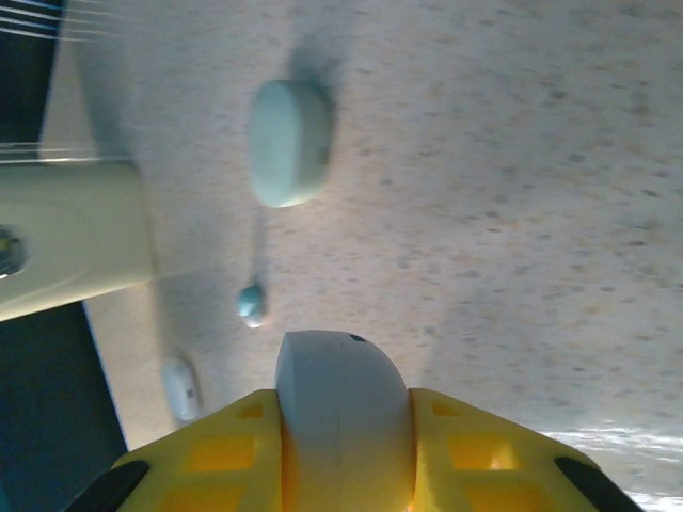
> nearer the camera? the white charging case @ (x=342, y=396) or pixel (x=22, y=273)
the white charging case @ (x=342, y=396)
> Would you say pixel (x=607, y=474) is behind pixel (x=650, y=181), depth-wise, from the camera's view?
yep
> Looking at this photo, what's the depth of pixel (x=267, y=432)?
72 millimetres
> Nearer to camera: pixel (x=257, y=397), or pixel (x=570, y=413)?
pixel (x=257, y=397)
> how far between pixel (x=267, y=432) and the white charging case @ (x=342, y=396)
16 millimetres
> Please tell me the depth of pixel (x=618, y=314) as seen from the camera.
128 millimetres
